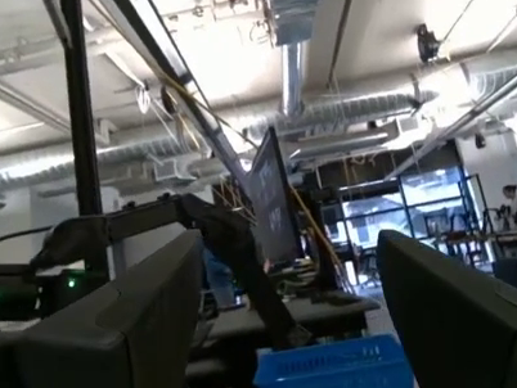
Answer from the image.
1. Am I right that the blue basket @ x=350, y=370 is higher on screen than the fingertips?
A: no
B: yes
A
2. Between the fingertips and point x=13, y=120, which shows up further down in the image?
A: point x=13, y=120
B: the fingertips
B
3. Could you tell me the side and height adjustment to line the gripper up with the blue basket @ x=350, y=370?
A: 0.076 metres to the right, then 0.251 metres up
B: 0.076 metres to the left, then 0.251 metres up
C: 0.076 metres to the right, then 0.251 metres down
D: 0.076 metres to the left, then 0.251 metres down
C
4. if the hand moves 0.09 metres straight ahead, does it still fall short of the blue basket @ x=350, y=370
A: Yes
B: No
A
